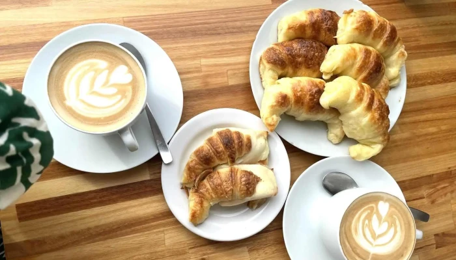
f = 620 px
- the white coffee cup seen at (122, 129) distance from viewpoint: 57.1 centimeters
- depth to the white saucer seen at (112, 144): 62.2 centimeters
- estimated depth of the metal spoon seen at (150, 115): 62.2 centimeters
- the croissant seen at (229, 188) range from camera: 62.2 centimeters
